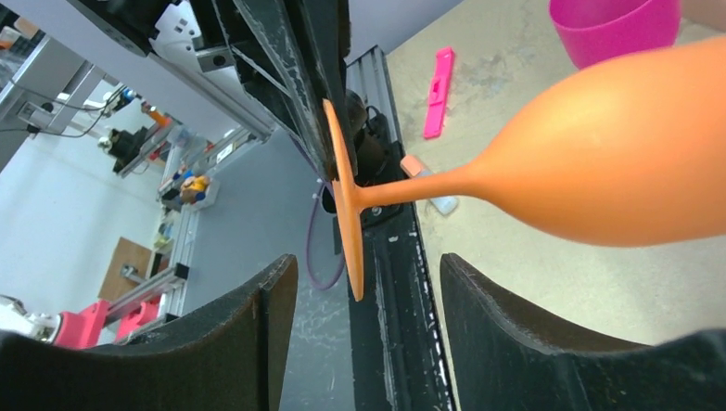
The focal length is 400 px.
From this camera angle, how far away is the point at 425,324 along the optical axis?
433 mm

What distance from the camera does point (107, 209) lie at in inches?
104.67

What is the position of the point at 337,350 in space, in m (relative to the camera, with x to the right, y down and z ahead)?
(-0.030, 0.176, 0.485)

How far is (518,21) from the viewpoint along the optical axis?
0.570 meters

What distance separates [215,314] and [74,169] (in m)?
3.102

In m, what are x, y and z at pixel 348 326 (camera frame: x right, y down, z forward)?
(-0.018, 0.149, 0.493)

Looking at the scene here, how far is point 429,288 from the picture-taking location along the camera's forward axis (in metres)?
0.457

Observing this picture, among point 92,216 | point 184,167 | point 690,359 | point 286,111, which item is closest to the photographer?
point 690,359

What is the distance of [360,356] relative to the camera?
0.460 m

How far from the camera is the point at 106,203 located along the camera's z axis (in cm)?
266.7

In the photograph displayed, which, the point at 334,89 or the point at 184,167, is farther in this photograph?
the point at 184,167

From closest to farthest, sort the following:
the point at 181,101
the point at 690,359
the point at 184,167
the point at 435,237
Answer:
the point at 690,359 < the point at 435,237 < the point at 181,101 < the point at 184,167

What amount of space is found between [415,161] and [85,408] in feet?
1.699

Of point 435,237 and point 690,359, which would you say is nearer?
point 690,359

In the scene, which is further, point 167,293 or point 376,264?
point 167,293

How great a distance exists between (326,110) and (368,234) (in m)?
0.396

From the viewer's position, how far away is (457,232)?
468mm

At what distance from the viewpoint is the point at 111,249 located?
2567mm

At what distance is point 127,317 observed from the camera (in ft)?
2.845

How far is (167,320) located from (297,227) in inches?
12.45

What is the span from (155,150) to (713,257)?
1.580 m

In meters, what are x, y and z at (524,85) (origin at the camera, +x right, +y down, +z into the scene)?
(0.205, -0.151, 0.508)

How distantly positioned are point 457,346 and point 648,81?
0.107 meters
